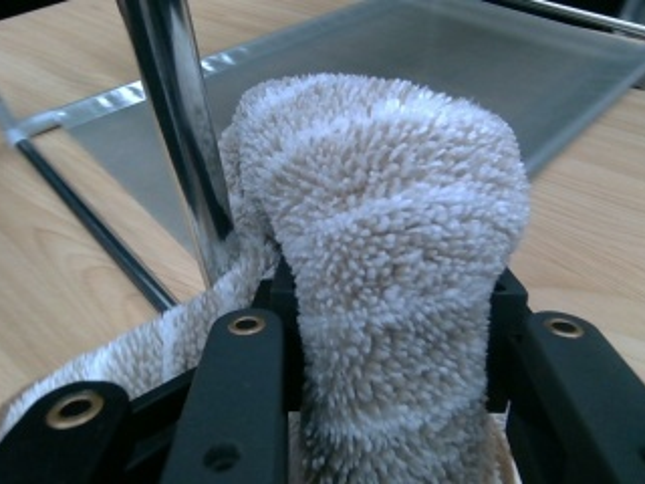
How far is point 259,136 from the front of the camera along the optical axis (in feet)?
0.298

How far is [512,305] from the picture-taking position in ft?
0.255

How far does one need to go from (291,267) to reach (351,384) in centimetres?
2.4

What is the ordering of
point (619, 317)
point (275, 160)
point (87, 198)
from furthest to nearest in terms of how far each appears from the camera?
1. point (87, 198)
2. point (619, 317)
3. point (275, 160)

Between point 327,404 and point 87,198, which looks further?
point 87,198

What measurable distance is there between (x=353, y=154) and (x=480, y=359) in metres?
0.043

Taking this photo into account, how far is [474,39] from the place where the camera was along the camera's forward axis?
0.398m

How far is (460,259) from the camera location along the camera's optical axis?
7.3 cm

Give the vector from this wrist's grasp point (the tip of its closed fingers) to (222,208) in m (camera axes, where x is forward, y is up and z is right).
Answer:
(0.001, 0.017, -0.040)

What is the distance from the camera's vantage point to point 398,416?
0.073 meters

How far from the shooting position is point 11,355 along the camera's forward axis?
182 mm

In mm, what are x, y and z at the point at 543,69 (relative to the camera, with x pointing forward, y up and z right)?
(352, 143, 183)

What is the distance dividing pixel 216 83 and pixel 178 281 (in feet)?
0.648

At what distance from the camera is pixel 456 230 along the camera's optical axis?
7.3 cm

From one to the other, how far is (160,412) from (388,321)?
0.129 ft

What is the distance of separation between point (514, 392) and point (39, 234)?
239 millimetres

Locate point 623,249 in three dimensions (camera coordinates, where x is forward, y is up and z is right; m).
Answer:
(0.212, -0.004, 0.152)

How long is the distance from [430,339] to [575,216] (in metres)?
0.198

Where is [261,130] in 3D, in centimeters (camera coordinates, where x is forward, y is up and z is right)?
(9.1, 2.3, -1.3)

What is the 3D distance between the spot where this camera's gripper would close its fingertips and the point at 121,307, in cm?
13.6

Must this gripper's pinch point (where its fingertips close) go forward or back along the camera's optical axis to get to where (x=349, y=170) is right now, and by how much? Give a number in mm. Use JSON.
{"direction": "back", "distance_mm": 33}

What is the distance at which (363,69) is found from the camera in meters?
0.357

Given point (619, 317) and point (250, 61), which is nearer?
point (619, 317)

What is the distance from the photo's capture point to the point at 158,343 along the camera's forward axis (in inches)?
4.06

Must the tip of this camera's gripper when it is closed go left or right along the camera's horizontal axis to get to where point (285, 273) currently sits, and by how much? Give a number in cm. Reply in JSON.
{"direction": "left", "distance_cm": 2.2}

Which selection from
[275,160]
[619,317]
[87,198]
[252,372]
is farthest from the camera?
[87,198]

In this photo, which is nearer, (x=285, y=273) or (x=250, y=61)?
(x=285, y=273)
